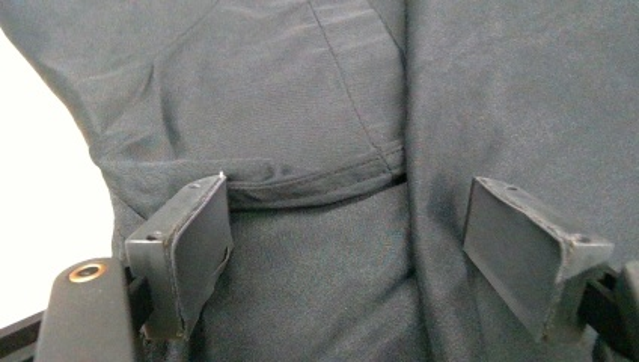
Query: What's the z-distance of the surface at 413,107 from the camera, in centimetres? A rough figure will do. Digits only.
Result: 16
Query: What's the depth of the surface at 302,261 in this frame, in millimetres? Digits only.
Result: 123
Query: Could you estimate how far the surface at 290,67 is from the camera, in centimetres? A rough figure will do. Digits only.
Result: 18
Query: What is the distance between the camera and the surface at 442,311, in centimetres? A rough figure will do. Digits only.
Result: 11
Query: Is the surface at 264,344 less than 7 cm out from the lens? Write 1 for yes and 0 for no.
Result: 0
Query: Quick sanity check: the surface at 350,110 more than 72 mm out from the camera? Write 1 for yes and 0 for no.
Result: 1
